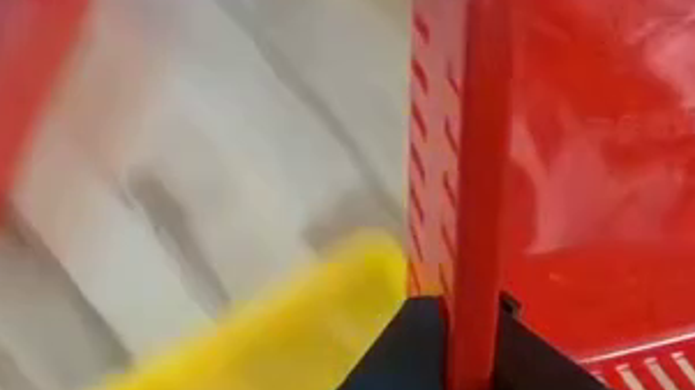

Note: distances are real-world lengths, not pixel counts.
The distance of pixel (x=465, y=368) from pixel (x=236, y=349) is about 9.3 inches.
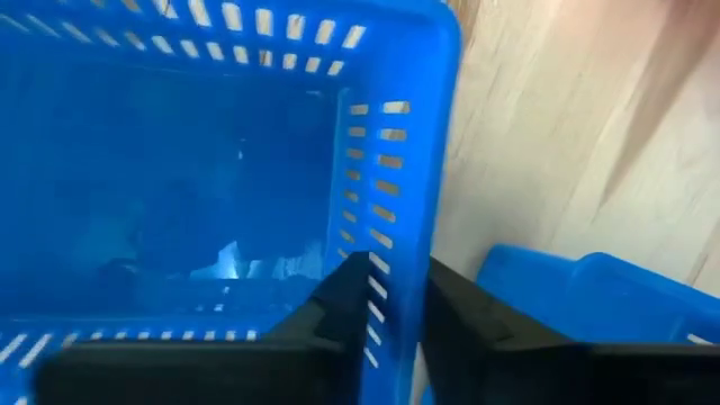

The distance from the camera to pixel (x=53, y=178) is 4.4 inches.
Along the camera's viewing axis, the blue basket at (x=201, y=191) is 4.8 inches out.
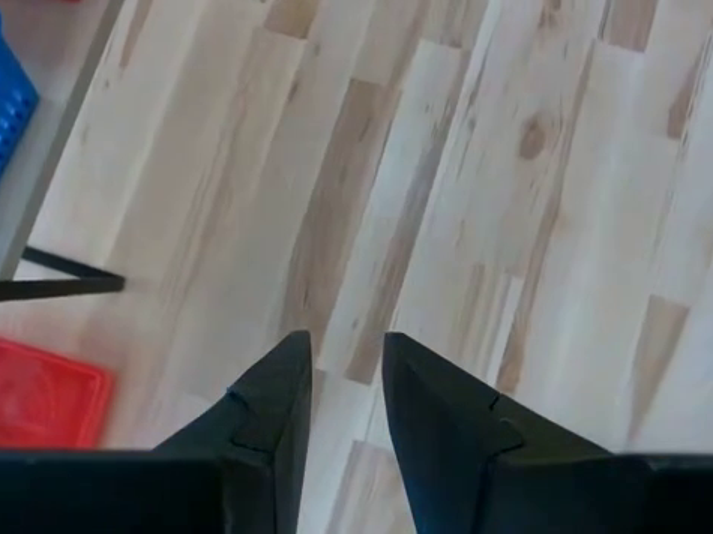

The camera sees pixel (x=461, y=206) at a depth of 15.4 inches.
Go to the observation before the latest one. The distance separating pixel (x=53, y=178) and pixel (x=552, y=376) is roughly 5.6 inches.
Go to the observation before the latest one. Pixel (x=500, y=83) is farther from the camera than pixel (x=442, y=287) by 2.4 inches.
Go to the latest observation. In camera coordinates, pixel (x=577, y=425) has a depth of 14.8 inches.
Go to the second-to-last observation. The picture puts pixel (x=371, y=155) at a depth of 4.0 inches.
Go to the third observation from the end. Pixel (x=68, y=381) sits 12.7 inches from the camera.
